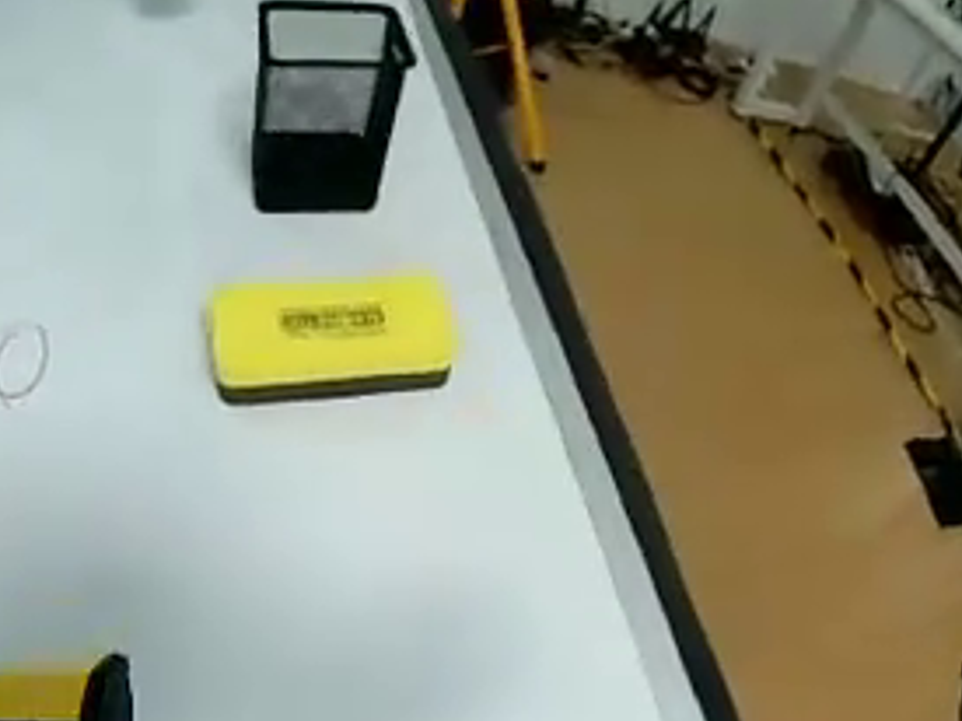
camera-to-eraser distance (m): 0.31
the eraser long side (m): 0.11
